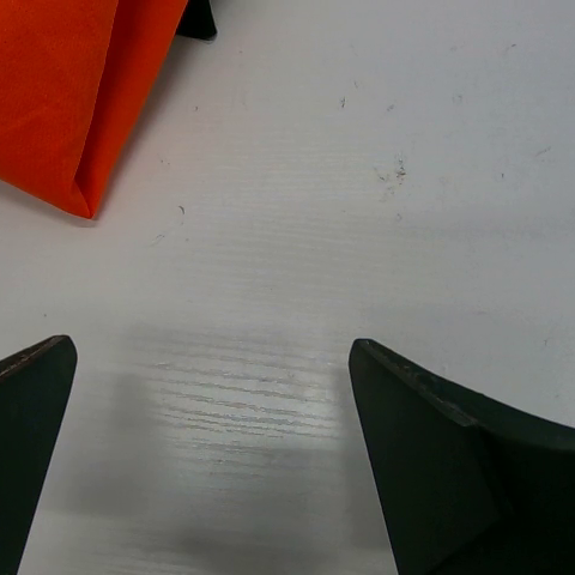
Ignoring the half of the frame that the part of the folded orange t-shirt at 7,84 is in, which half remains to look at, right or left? right
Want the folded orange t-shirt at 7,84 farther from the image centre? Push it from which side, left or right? right
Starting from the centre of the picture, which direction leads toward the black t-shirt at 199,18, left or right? left
